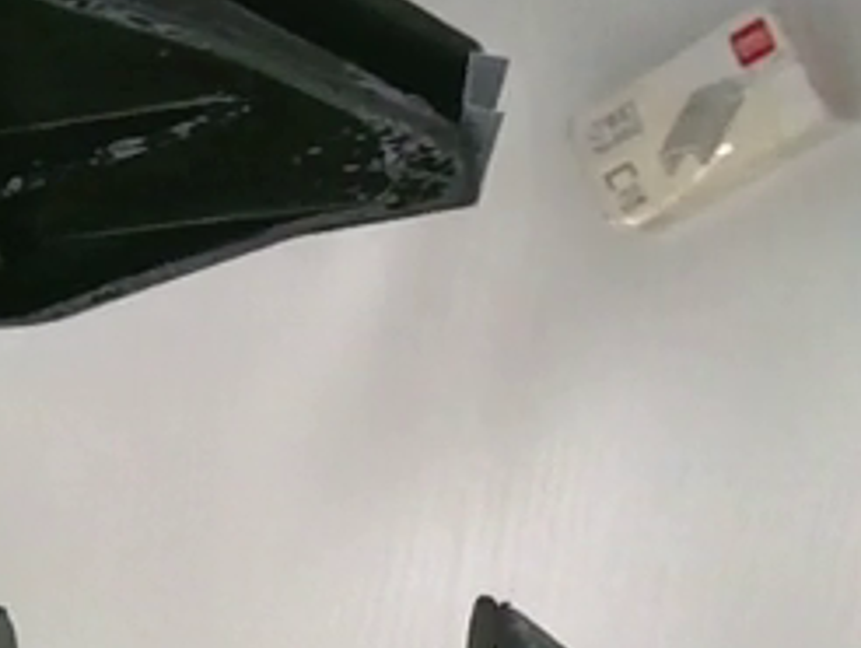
Input: how long is the small cream staple box
Use inches. Digits only.
Output: 2.0
Input: i need the depth for the small cream staple box
Use inches. Digits only.
Output: 11.9
Input: Is the small cream staple box's width bigger than 0.53 inches?
Output: Yes.
